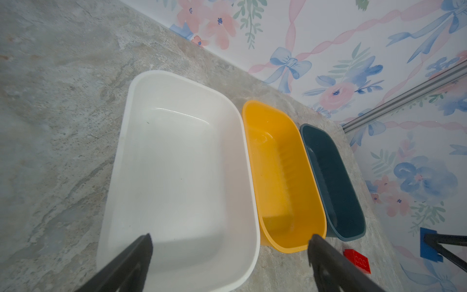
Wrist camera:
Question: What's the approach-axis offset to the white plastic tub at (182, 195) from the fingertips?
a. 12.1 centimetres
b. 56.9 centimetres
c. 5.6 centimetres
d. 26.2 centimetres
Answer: a. 12.1 centimetres

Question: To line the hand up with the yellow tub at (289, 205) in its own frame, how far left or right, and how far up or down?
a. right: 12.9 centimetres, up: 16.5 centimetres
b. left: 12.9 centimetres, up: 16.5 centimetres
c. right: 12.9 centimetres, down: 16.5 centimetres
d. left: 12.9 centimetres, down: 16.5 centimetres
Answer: c. right: 12.9 centimetres, down: 16.5 centimetres

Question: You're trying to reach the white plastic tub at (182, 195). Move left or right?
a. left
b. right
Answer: a. left

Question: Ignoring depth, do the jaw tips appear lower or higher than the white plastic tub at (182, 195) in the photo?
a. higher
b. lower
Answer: b. lower

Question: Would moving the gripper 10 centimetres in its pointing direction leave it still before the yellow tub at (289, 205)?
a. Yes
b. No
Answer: a. Yes

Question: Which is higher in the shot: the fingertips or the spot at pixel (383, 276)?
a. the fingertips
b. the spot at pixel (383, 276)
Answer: a. the fingertips

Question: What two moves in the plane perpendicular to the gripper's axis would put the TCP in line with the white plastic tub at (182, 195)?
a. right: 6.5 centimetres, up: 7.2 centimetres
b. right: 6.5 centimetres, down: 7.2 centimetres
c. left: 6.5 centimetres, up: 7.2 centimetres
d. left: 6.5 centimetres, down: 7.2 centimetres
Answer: d. left: 6.5 centimetres, down: 7.2 centimetres

